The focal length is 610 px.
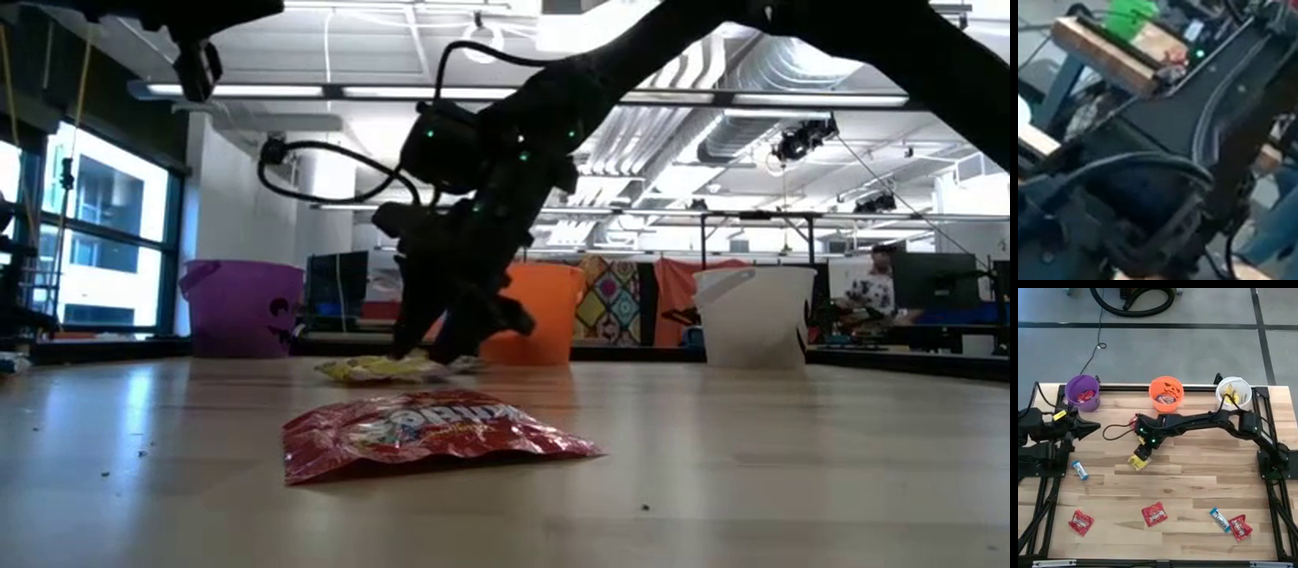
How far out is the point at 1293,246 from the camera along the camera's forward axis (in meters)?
2.126

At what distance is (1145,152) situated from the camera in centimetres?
33.1

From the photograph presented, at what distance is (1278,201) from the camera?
6.966 feet

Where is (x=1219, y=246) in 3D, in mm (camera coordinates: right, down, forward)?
(83, 144, 813)

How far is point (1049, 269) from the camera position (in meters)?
0.250

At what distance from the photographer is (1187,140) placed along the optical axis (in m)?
0.346

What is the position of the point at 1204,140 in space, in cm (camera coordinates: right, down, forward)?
(2.6, 0.1, 34.9)

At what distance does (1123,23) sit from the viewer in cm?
206.6

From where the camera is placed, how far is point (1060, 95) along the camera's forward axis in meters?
1.979

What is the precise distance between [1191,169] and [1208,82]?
2.86 inches

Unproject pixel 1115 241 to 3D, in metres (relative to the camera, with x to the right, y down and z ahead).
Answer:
(-0.021, 0.050, 0.298)

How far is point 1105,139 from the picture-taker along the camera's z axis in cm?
33.6

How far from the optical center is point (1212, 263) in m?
0.790
